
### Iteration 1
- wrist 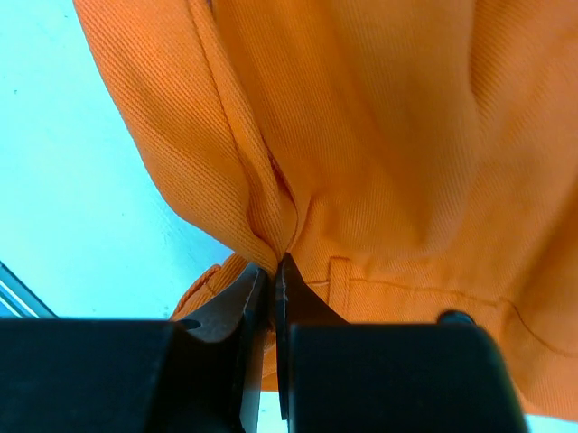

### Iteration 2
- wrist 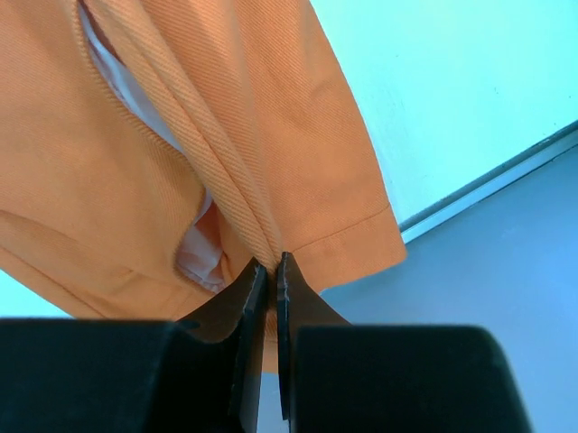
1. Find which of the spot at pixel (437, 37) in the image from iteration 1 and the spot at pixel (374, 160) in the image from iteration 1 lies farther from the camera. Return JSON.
{"estimate": "spot at pixel (374, 160) in the image from iteration 1"}
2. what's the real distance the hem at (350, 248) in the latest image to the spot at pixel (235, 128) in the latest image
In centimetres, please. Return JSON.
{"estimate_cm": 10.4}
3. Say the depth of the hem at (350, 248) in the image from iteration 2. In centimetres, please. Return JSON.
{"estimate_cm": 20.8}
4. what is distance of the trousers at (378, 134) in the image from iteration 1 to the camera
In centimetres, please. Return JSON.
{"estimate_cm": 17.1}
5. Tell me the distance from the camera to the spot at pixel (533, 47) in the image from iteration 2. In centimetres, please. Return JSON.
{"estimate_cm": 22.0}
